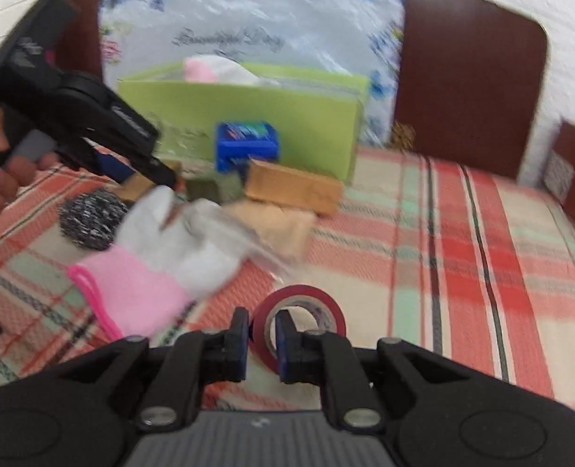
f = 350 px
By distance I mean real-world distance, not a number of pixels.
distance from point [233, 78] to point [305, 138] is roughly 14 cm
distance from point [357, 340] to point [185, 290] is roughly 11 cm
distance from point [230, 198] to point [260, 2] is roughly 32 cm
Of the pair point [305, 138] and point [233, 78], the one farther out is point [233, 78].
